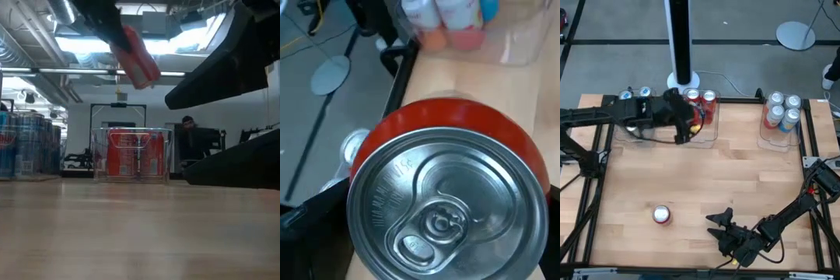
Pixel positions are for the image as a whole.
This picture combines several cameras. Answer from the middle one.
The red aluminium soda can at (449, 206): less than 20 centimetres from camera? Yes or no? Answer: Yes
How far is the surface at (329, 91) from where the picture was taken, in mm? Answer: Somewhere near 2028 millimetres.
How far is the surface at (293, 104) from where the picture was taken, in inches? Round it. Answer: I'd say 85 inches.
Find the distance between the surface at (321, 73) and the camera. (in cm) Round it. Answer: Looks like 217 centimetres.
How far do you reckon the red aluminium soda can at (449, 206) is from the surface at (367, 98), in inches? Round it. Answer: Straight line: 73 inches.
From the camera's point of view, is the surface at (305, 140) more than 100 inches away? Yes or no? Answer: No
